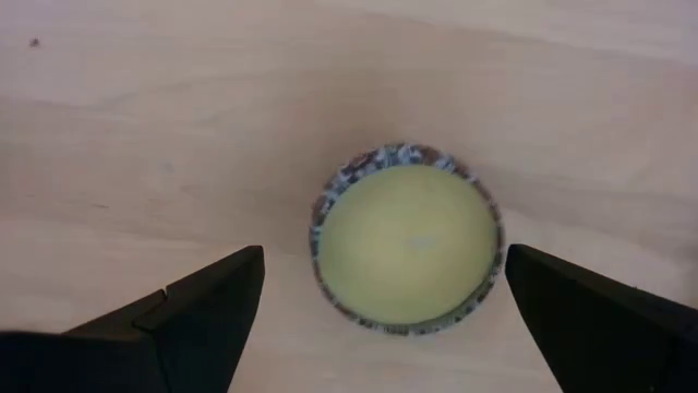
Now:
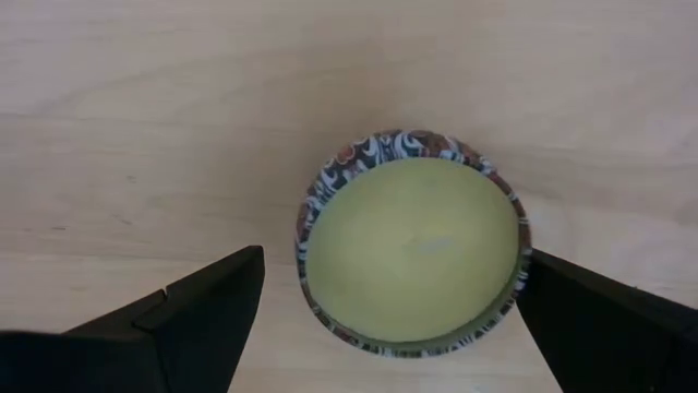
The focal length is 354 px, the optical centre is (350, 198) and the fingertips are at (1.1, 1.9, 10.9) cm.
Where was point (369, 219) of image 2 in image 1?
[373, 211]
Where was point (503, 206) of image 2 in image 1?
[483, 211]
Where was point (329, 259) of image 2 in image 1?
[338, 244]
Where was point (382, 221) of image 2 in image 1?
[383, 213]
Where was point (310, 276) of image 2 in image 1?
[321, 256]
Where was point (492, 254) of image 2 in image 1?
[473, 249]
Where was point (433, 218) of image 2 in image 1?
[426, 216]
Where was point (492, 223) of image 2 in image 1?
[473, 225]
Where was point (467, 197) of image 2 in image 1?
[454, 201]
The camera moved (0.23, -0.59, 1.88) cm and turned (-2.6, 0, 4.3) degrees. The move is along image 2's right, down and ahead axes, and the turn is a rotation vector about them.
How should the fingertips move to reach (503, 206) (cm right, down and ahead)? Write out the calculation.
Match in image 1: (483, 211)
Lens distortion: small
With the camera's turn undone = (483, 211) rotated by (2.6, 0, -4.3) degrees = (483, 185)
Shift in y = 185 - 206 = -21 px
Pixels from centre = 185 - 198 = -13 px
Depth = (focal length * move down - pixels from centre * move ahead) / shift = (354 * (-0.59) - (-13) * 1.88) / (-21) = (-208.86 - (-24.44)) / (-21) = -184.42 / (-21) = 8.8 cm
Right of the camera = (x - centre x) * depth / focal length = (503 - 350) * 8.8 / 354 = 3.8 cm
Down from the camera = (y - centre y) * depth / focal length = (206 - 198) * 8.8 / 354 = 0.2 cm
Offset = (right, down, depth) - fingertips = (3.8, 0.2, 8.8) - (1.1, 1.9, 10.9) = (2.7, -1.7, -2.1) cm
Would closing now pinch that exact spot? no
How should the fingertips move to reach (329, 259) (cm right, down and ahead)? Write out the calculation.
Match in image 1: (338, 244)
Lens distortion: small
With the camera's turn undone = (338, 244) rotated by (2.6, 0, -4.3) degrees = (341, 229)
Shift in y = 229 - 259 = -30 px
Pixels from centre = 229 - 198 = 31 px
Depth = (focal length * move down - pixels from centre * move ahead) / shift = (354 * (-0.59) - 31 * 1.88) / (-30) = (-208.86 - 58.28) / (-30) = -267.14 / (-30) = 8.9 cm
Right of the camera = (x - centre x) * depth / focal length = (329 - 350) * 8.9 / 354 = -0.5 cm
Down from the camera = (y - centre y) * depth / focal length = (259 - 198) * 8.9 / 354 = 1.5 cm
Offset = (right, down, depth) - fingertips = (-0.5, 1.5, 8.9) - (1.1, 1.9, 10.9) = (-1.6, -0.4, -2.0) cm
Would closing now pinch that exact spot? maybe
